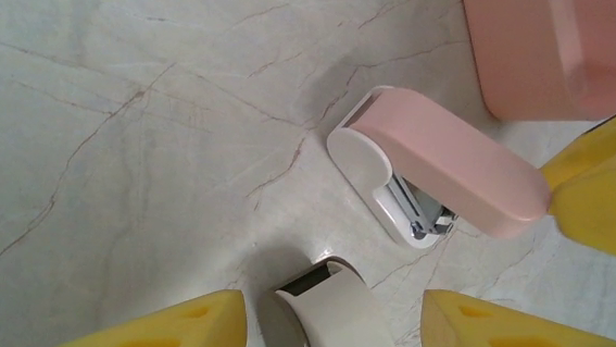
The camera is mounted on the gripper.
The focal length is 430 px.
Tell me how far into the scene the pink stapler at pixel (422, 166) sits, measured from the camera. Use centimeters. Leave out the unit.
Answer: 13.7
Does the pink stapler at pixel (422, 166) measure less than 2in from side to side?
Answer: no
